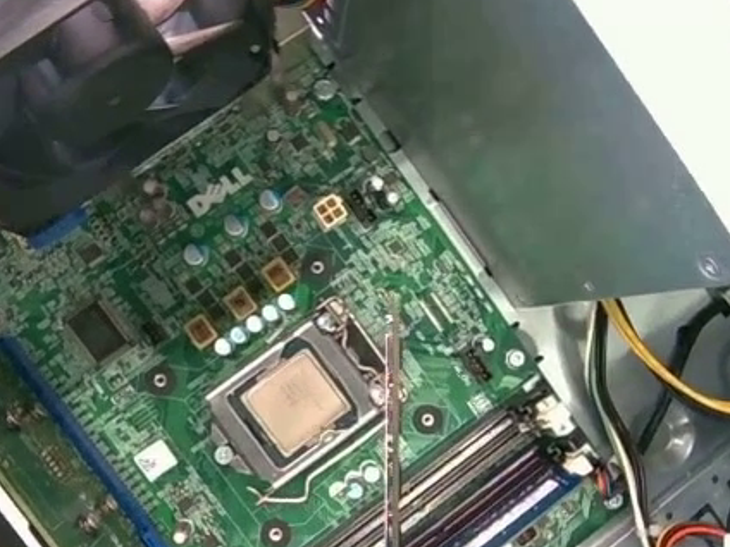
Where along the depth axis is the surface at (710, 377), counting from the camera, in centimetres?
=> I'd estimate 29.8 centimetres.
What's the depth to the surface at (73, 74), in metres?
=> 0.153 metres, roughly.
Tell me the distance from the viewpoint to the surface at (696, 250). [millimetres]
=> 153 millimetres or so.
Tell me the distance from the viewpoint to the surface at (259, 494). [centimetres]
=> Roughly 25.6 centimetres.
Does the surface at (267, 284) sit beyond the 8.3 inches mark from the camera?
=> yep
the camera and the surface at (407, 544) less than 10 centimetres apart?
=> nope
